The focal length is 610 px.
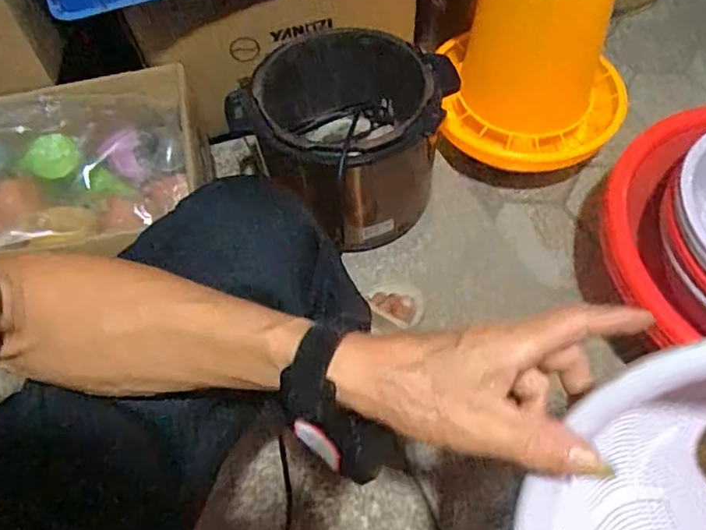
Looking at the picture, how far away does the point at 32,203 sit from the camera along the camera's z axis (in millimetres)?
910

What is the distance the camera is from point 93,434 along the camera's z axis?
49.2cm

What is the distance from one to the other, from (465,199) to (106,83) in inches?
24.32

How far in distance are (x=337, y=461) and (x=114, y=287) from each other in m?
0.17

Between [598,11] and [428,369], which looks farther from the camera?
[598,11]

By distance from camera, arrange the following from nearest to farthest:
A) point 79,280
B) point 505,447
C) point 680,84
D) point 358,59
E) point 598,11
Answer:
point 505,447
point 79,280
point 598,11
point 358,59
point 680,84

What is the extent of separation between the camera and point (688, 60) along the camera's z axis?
1.22 meters

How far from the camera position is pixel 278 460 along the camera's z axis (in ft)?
2.83

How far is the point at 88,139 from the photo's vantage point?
2.970ft

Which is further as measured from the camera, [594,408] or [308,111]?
[308,111]

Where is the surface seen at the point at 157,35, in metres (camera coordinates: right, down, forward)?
(-0.294, -0.346, 0.886)

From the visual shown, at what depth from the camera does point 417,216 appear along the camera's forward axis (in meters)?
0.96

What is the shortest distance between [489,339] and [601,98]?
849mm

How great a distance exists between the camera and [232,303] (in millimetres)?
381

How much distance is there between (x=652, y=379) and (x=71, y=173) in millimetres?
856

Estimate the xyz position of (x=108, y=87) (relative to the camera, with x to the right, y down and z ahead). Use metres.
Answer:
(-0.380, -0.278, 0.929)

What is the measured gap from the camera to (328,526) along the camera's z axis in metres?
0.82

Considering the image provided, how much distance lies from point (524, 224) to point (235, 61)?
565mm

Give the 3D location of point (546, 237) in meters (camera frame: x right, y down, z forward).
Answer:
(0.336, -0.050, 1.042)

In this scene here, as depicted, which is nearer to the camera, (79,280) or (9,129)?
(79,280)

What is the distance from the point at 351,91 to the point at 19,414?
65.9cm

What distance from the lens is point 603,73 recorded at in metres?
1.02

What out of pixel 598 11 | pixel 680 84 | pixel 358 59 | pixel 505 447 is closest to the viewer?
pixel 505 447
